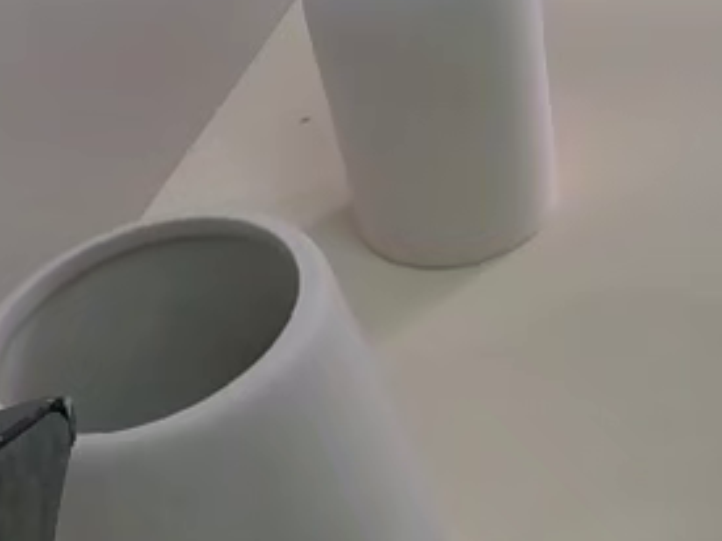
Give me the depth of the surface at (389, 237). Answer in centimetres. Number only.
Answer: 37.6
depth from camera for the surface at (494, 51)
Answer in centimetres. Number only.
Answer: 34.2
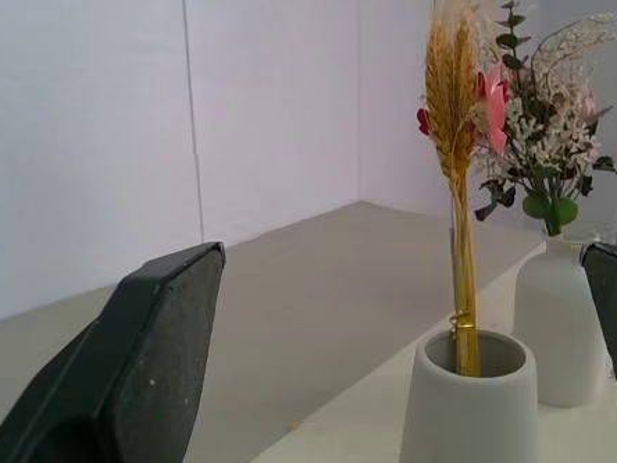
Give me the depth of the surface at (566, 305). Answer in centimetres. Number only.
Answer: 42.1
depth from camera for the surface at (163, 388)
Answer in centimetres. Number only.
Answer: 7.6
